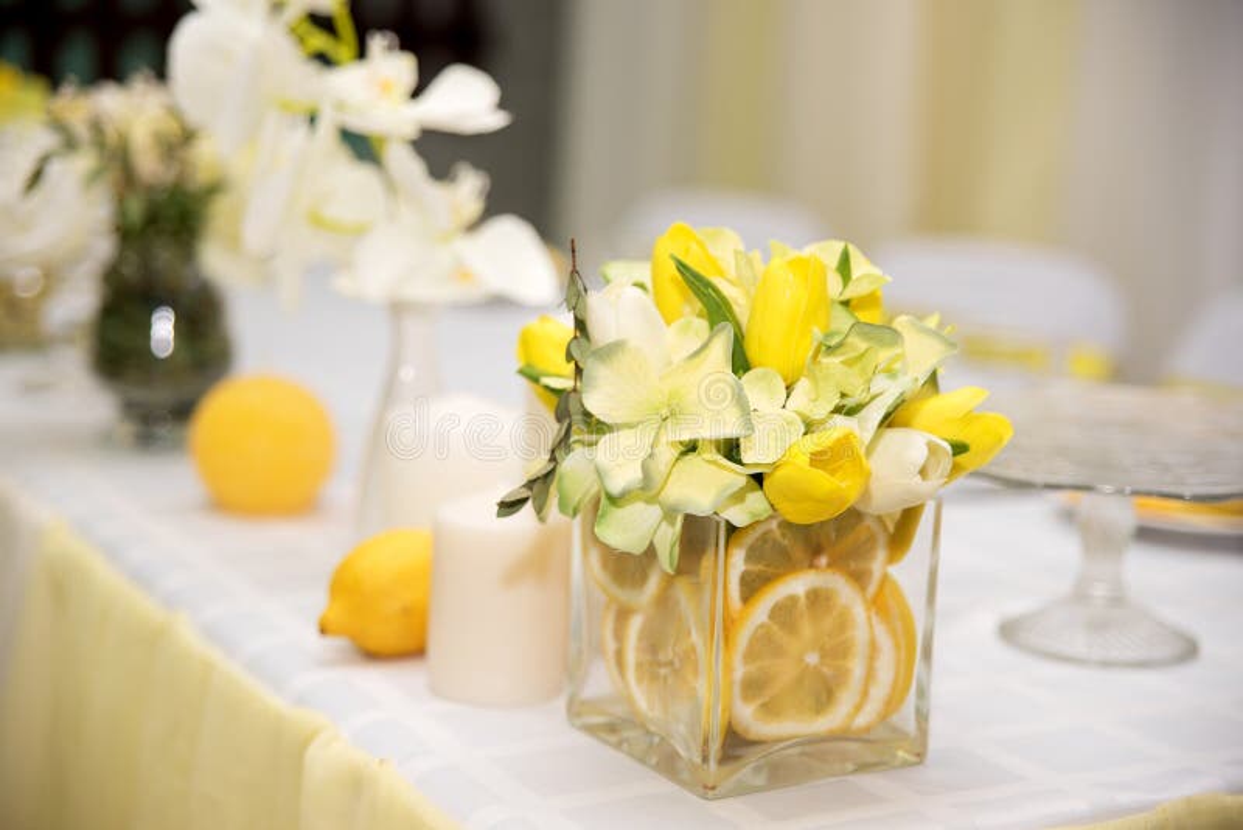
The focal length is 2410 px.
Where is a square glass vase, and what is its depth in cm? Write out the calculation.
Position in the image: (760, 650)
Opposite edges: (571, 669), (931, 628)
Apparent size = sqrt((931 - 571)^2 + (669 - 628)^2) = 362 px
Physical size: about 12.6 cm
Depth = focal length * physical size / apparent size = 2410 * 12.6 / 362 = 83.9 cm
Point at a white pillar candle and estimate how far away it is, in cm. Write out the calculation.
Position in the image: (497, 605)
Opposite edges: (497, 490), (499, 704)
Apparent size = sqrt((499 - 497)^2 + (704 - 490)^2) = 214 px
Physical size: about 8.1 cm
Depth = focal length * physical size / apparent size = 2410 * 8.1 / 214 = 91.2 cm
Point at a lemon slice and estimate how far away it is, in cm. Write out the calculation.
Position in the image: (673, 667)
Opposite edges: (673, 580), (684, 753)
Apparent size = sqrt((684 - 673)^2 + (753 - 580)^2) = 173 px
Physical size: about 6.0 cm
Depth = focal length * physical size / apparent size = 2410 * 6.0 / 173 = 83.6 cm
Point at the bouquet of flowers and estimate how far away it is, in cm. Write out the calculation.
Position in the image: (749, 509)
Opposite edges: (721, 229), (772, 784)
Apparent size = sqrt((772 - 721)^2 + (784 - 229)^2) = 557 px
Physical size: about 19.1 cm
Depth = focal length * physical size / apparent size = 2410 * 19.1 / 557 = 82.6 cm
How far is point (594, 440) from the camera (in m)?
0.819
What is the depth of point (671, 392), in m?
0.810
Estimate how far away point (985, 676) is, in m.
0.970
